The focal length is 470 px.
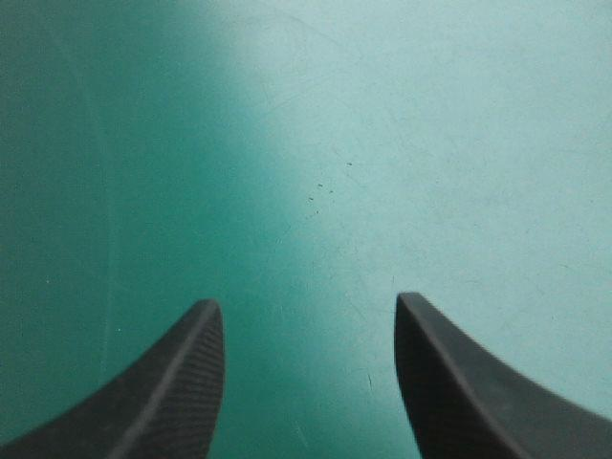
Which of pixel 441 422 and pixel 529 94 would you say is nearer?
pixel 441 422

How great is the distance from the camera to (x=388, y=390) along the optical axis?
303mm

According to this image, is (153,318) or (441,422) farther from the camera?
(153,318)

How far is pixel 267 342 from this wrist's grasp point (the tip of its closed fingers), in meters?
0.217

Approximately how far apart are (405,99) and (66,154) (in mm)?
298

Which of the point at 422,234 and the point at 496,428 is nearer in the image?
the point at 496,428

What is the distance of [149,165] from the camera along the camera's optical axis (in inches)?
15.82

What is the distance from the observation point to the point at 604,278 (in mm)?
314

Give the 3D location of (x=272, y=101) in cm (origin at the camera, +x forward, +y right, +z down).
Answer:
(41.4, -2.6, -9.1)

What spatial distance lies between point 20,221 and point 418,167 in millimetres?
327

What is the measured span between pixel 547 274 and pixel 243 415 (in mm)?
221

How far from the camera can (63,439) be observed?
0.212 feet

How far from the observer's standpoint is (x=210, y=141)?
1.326ft

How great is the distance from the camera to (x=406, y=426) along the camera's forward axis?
0.293m

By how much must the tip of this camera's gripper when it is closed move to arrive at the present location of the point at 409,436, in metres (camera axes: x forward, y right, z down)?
(0.170, 0.064, 0.109)

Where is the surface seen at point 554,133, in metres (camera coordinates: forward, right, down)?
(0.364, 0.192, -0.056)

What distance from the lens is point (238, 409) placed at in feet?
1.017

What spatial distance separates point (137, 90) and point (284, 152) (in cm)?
15.9

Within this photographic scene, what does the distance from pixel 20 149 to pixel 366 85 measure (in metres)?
0.313

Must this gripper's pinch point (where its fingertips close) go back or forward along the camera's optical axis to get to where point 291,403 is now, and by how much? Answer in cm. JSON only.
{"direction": "forward", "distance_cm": 18.7}

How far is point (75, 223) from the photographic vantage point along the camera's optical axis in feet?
1.272

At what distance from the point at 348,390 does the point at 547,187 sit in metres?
0.202

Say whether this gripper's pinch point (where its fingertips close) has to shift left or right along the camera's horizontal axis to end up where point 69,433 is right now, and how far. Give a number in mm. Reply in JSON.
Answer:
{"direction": "left", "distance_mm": 34}

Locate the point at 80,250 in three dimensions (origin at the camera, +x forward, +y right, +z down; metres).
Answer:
(0.377, -0.175, 0.035)

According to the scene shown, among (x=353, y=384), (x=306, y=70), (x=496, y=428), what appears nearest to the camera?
(x=496, y=428)

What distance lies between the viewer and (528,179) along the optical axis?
0.351 m

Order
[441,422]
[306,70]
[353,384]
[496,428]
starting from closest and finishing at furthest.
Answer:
1. [496,428]
2. [441,422]
3. [353,384]
4. [306,70]
